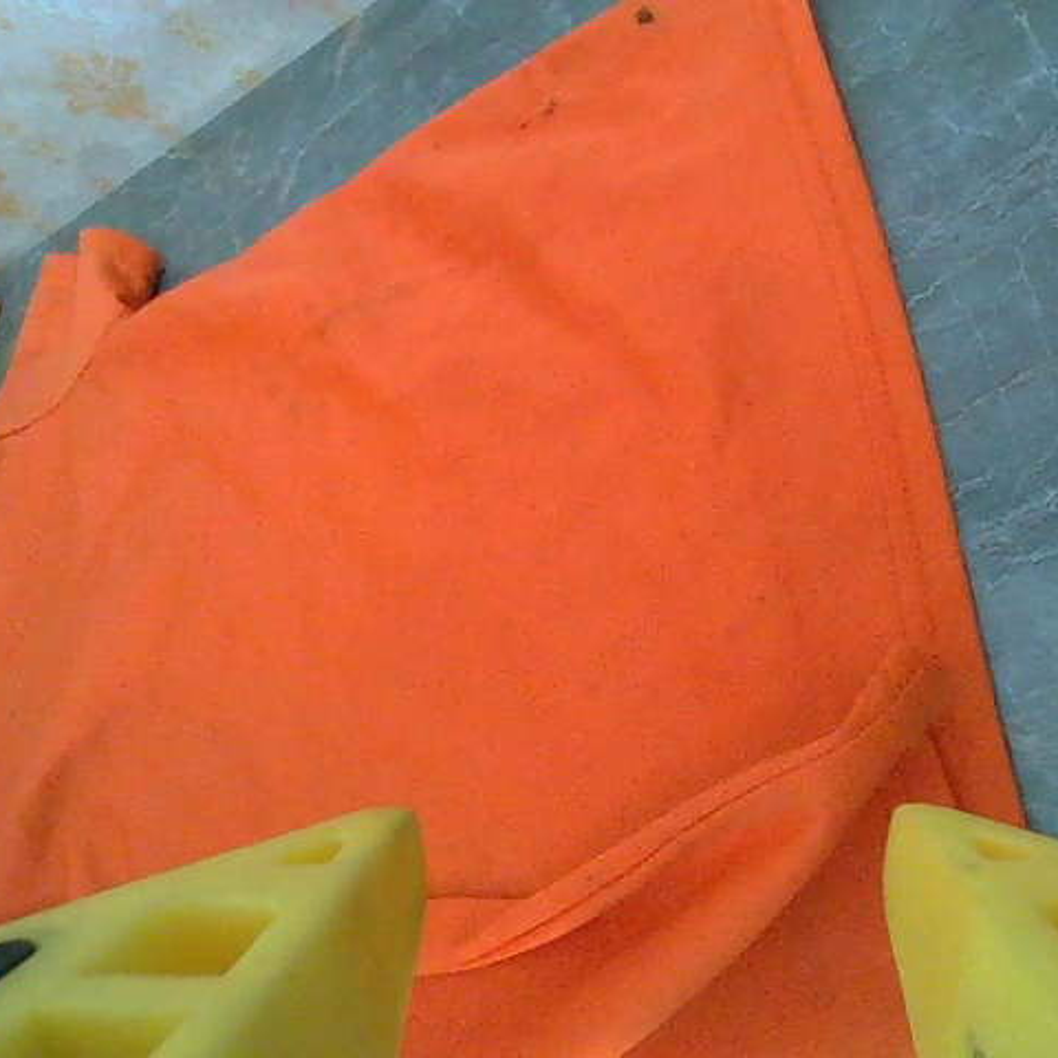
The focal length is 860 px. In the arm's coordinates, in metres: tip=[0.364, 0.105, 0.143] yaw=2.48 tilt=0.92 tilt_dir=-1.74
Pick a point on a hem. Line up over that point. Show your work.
Hem: at (907, 441)
Going straight down, the gripper lands at: (948, 827)
Gap right in the picture: about 0.000 m
Gap up in the picture: about 0.095 m
Picture right, in the arm's axes = (cos(yaw), sin(yaw)) = (cos(2.48), sin(2.48)) = (-0.789, 0.614)
Picture up, in the arm's axes = (-sin(yaw), cos(yaw)) = (-0.614, -0.789)
Move = gap right * picture right + gap up * picture up = 0.000 * (-0.789, 0.614) + 0.095 * (-0.614, -0.789) = (-0.058, -0.075) m
Target = tip + move = (0.364, 0.105) + (-0.058, -0.075) = (0.306, 0.030) m
Distance to move = sqrt((-0.058)^2 + (-0.075)^2) = 0.095 m
Lined up before the move (within 0.02 m)? 0.095 >= 0.02, so no
